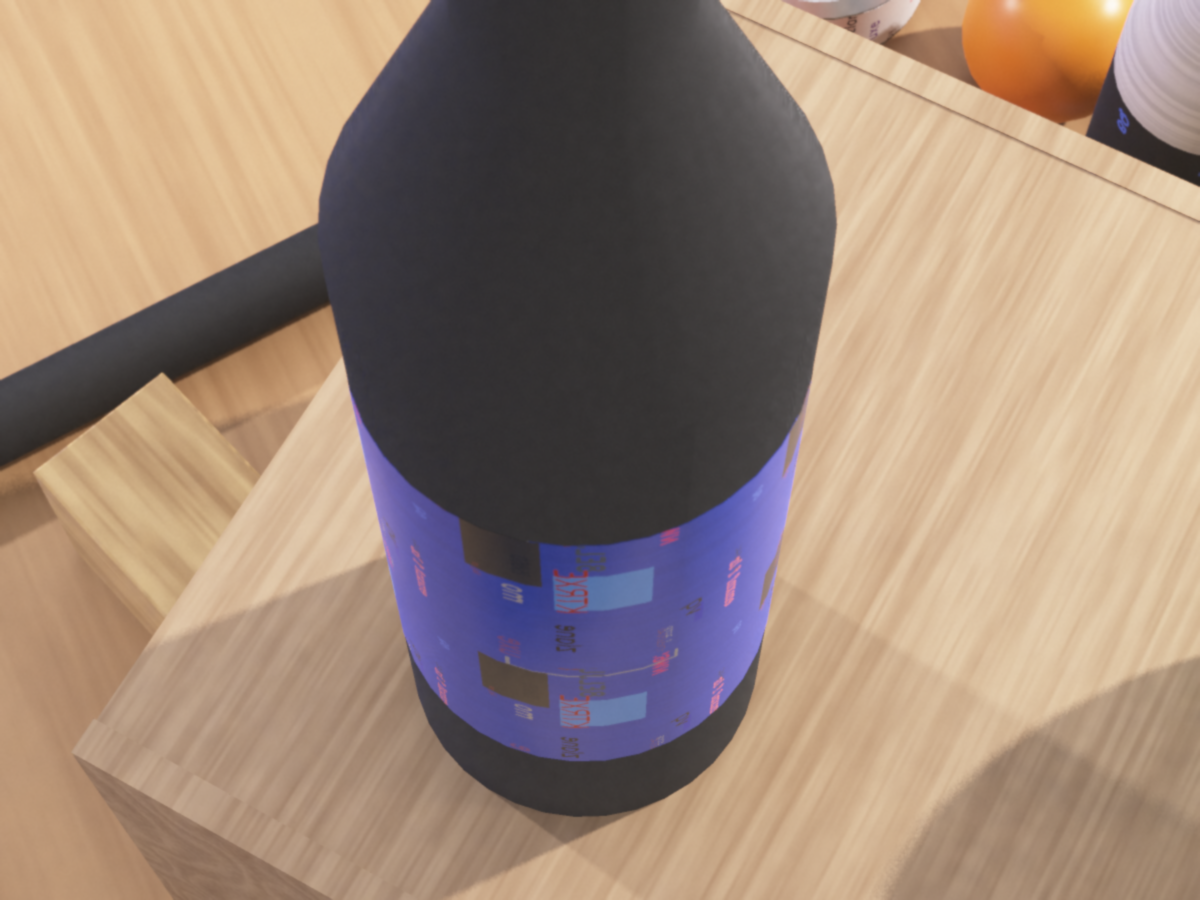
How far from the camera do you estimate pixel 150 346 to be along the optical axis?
2.401 feet

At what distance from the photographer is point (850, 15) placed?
30.64 inches

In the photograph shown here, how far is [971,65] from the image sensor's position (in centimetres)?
77.6

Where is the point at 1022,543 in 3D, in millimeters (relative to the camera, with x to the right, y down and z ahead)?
(95, 21, 513)

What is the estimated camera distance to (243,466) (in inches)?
26.47

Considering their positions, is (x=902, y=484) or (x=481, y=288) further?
(x=902, y=484)

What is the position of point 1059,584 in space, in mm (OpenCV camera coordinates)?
(102, 30, 508)

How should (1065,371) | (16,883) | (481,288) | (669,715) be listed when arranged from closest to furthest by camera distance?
(481,288), (669,715), (1065,371), (16,883)

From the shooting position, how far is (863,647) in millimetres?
502

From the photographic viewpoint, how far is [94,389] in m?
0.73

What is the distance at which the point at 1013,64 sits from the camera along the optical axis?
757 millimetres

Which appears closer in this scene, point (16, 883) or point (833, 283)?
point (833, 283)

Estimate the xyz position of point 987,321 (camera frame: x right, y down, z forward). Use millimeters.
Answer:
(91, -30, 537)

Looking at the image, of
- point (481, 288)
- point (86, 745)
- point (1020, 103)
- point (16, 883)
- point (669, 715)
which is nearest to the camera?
point (481, 288)

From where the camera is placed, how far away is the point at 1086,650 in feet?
1.65

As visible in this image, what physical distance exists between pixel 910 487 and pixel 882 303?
4.8 centimetres

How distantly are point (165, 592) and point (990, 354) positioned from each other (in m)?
0.26

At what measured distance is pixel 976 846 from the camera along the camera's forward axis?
483 millimetres

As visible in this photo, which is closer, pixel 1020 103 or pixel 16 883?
pixel 16 883

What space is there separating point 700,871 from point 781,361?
187mm

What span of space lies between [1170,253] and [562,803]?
0.654 ft

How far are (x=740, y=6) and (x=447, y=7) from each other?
0.986 feet

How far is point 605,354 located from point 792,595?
21.0cm
